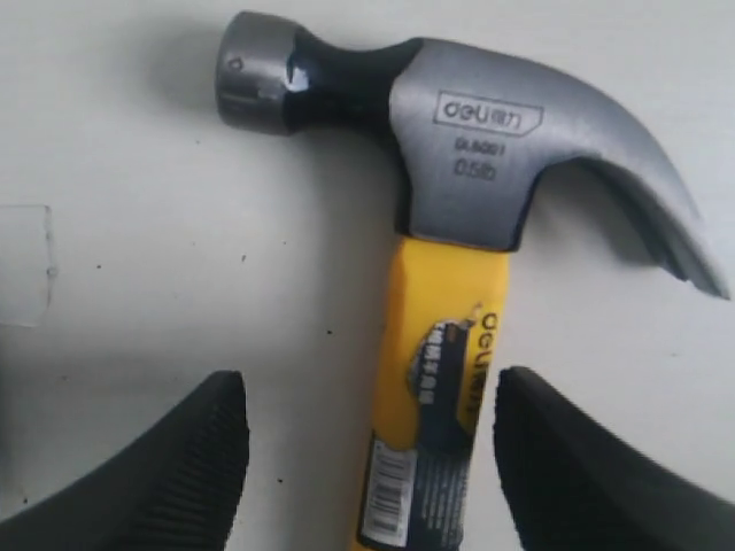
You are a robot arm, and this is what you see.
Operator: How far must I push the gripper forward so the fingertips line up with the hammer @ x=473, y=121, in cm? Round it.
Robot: Around 1 cm.
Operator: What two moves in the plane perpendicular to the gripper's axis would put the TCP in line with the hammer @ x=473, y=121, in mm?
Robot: Right 19 mm, then up 60 mm.
